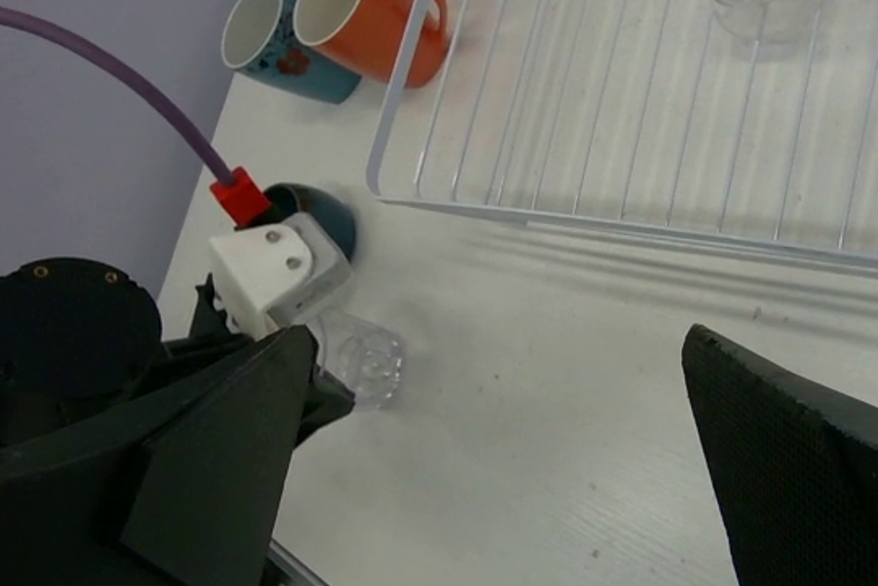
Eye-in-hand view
Q1. To bring the dish rack located at (591, 103) to the orange mug located at (364, 13), is the motion to the right or to the left in the image?
A1. Left.

Q2. which way should the gripper go, right or left, to give the dark blue mug located at (263, 49) more room?
A2. Right.

Q3. Picture-wise, does getting the dish rack located at (591, 103) to the orange mug located at (364, 13) require moving it down or up?
A3. Up.

